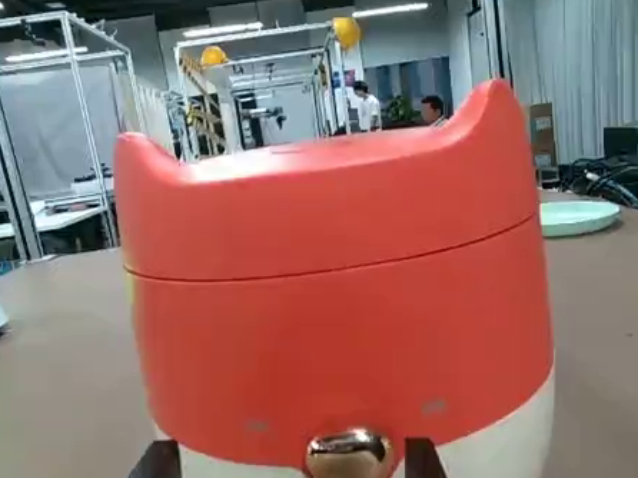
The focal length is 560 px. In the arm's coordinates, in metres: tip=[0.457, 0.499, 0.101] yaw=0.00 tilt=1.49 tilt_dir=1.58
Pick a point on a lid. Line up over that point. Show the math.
Lid: pixel (332, 208)
Where the gripper would land: below the image
Gap right in the image ≈ 0.020 m
Gap up in the image ≈ 0.013 m
Image right, in the arm's axes = (cos(yaw), sin(yaw)) = (cos(0.00), sin(0.00)) = (1.000, 0.000)
Image up, in the arm's axes = (-sin(yaw), cos(yaw)) = (0.000, 1.000)
Move = gap right × image right + gap up × image up = 0.020 × (1.000, 0.000) + 0.013 × (0.000, 1.000) = (0.020, 0.013) m
Target = tip + move = (0.457, 0.499) + (0.020, 0.013) = (0.477, 0.512) m
Distance to move = √(0.020² + 0.013²) = 0.024 m
Lined up before moving (within 0.02 m)? 0.024 ≥ 0.02, so no
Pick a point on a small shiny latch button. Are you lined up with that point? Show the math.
Small shiny latch button: pixel (349, 465)
Where the gripper would land: below the image
Gap right in the image ≈ 0.014 m
Gap up in the image ≈ 0.008 m
Image right, in the arm's axes = (cos(yaw), sin(yaw)) = (cos(0.00), sin(0.00)) = (1.000, 0.000)
Image up, in the arm's axes = (-sin(yaw), cos(yaw)) = (0.000, 1.000)
Move = gap right × image right + gap up × image up = 0.014 × (1.000, 0.000) + 0.008 × (0.000, 1.000) = (0.014, 0.008) m
Target = tip + move = (0.457, 0.499) + (0.014, 0.008) = (0.471, 0.507) m
Distance to move = √(0.014² + 0.008²) = 0.016 m
Lined up (within 0.02 m)? 0.016 < 0.02, so yes
